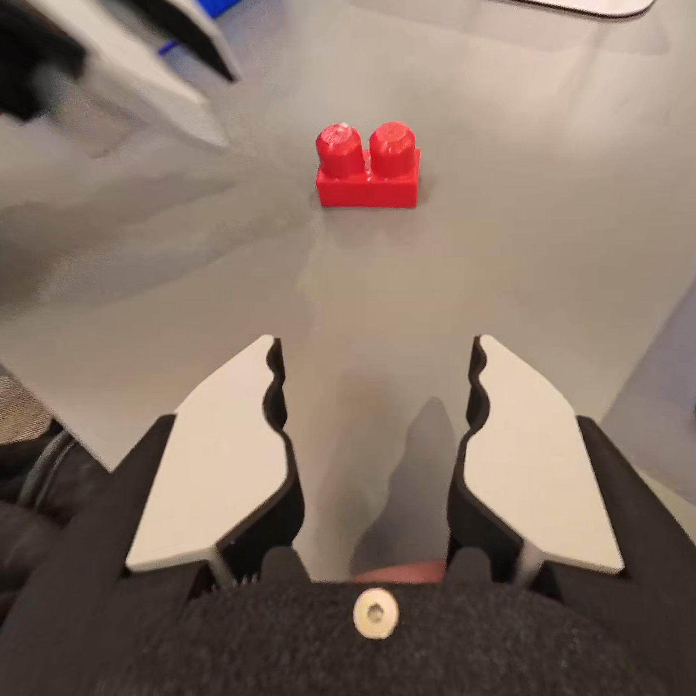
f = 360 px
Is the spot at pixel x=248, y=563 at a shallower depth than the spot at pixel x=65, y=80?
yes
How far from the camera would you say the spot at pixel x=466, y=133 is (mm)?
260mm
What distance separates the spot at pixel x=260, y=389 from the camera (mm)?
99mm
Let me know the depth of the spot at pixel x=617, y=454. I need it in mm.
72mm
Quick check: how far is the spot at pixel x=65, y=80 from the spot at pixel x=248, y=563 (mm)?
195mm
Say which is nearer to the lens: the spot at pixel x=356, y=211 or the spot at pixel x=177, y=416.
the spot at pixel x=177, y=416
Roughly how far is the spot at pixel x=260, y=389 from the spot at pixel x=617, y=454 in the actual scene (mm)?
86mm
